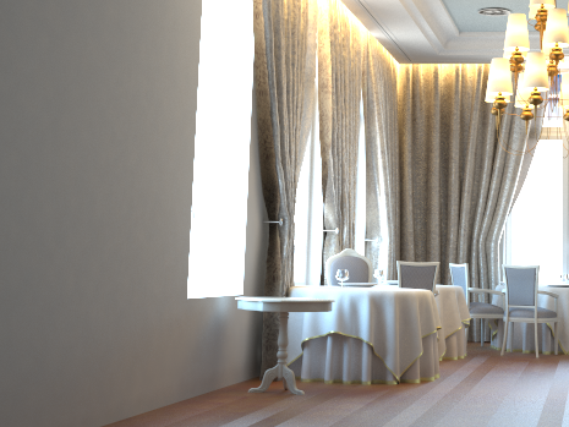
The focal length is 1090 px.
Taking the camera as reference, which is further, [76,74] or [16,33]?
[76,74]

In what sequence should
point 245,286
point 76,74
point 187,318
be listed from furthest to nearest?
1. point 245,286
2. point 187,318
3. point 76,74

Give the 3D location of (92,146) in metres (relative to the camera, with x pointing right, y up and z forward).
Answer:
(-1.19, 0.43, 6.93)

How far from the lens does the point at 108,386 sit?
287 inches

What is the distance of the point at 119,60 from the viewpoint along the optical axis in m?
7.25

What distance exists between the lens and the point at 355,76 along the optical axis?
13.4m

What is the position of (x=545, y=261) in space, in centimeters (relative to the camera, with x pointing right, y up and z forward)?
(535, -100, 2204)

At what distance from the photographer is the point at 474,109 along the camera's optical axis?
15731mm

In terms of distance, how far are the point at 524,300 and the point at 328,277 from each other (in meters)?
2.87

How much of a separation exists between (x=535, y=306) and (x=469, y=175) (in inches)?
122

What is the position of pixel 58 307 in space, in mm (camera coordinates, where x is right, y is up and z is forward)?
(-1305, -539, 6588)

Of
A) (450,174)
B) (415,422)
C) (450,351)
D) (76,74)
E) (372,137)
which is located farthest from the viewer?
(450,174)

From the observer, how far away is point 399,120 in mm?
16255

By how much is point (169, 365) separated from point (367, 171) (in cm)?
687

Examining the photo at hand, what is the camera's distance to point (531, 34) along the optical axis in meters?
14.6

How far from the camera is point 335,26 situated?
12.4 metres

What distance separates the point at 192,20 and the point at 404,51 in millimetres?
7110

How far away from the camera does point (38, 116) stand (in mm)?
6269

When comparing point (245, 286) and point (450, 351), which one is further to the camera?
point (450, 351)

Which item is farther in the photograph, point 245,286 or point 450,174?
point 450,174

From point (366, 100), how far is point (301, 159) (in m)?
3.44

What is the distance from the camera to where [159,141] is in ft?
26.1

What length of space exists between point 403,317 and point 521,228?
41.9 ft
